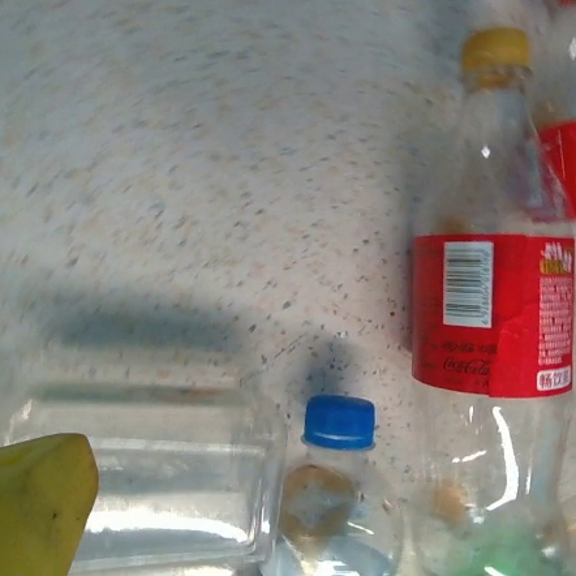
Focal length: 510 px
Please indicate whether the red label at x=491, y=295 is to the right or left of the gripper jaws in the image. Right
For the red label, the stationary target, which direction must the blue-capped bottle be moved horizontally in the image? Right
Which direction on screen, down or up, brings the blue-capped bottle to the red label? Up
